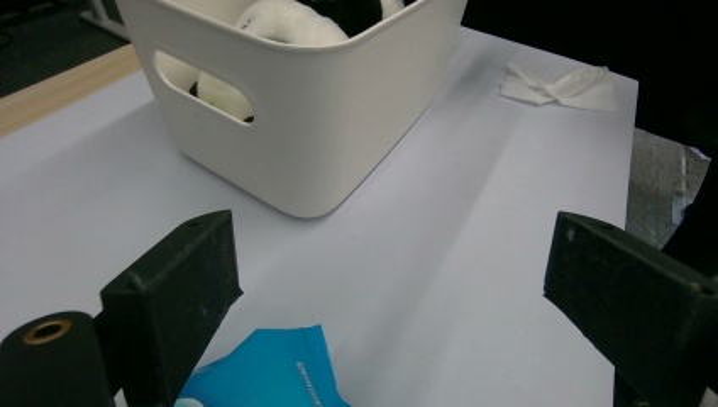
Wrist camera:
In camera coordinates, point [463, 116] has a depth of 15.8 inches.
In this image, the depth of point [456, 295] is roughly 10.2 inches.
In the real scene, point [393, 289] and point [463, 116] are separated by 9.0 inches, point to point.
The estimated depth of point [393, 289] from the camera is 10.2 inches.
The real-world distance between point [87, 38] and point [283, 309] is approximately 86.2 inches.
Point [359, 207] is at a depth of 12.0 inches.
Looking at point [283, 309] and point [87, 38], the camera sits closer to point [283, 309].
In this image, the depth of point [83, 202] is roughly 11.1 inches.
